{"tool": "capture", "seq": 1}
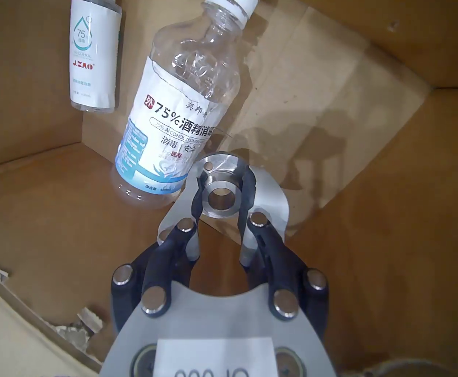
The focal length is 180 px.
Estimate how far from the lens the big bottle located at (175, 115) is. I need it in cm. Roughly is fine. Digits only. 11
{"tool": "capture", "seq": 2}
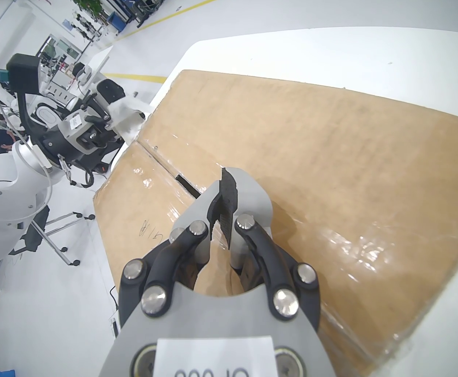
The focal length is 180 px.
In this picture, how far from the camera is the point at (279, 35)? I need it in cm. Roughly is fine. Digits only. 39
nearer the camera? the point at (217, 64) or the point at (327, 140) point at (327, 140)
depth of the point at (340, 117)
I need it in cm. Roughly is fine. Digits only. 10
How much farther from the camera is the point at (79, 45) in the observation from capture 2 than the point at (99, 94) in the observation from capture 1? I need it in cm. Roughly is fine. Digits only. 432
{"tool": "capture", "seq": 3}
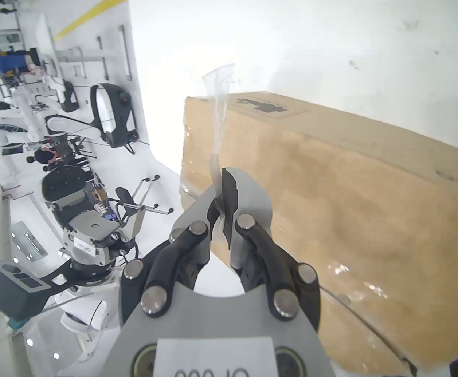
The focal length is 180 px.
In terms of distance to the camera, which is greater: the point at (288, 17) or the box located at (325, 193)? point at (288, 17)
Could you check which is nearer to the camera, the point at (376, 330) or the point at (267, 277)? point at (267, 277)
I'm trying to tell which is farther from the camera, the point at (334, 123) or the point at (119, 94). point at (119, 94)
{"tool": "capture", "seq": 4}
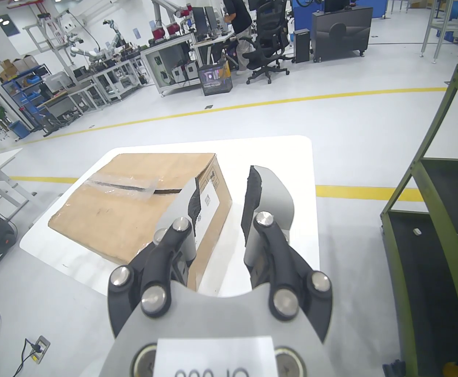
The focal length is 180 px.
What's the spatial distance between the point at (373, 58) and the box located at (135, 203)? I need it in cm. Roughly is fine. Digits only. 392
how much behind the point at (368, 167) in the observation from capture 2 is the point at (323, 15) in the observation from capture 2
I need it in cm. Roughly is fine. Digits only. 105
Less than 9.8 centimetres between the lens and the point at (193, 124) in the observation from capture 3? no
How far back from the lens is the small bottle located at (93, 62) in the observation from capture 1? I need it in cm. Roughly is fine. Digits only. 13
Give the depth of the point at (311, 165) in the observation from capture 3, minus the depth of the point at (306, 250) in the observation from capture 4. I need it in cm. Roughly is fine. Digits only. -23
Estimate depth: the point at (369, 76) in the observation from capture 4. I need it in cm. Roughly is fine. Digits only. 211
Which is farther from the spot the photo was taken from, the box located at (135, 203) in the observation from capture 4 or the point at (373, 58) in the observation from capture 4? point at (373, 58) in the observation from capture 4
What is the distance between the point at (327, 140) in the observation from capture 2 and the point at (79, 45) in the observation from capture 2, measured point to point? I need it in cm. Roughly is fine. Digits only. 758
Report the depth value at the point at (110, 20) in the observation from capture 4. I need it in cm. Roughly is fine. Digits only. 400
